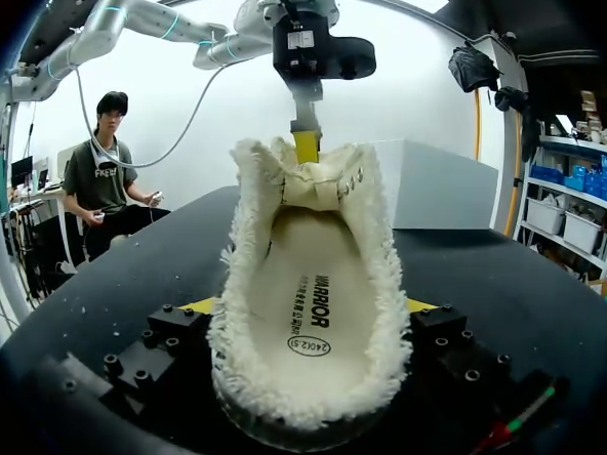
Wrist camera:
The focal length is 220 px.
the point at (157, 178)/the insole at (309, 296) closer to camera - the insole at (309, 296)
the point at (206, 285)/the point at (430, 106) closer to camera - the point at (206, 285)
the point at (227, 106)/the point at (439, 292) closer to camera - the point at (439, 292)
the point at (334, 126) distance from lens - 54.0 in
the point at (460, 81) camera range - 33.8 in
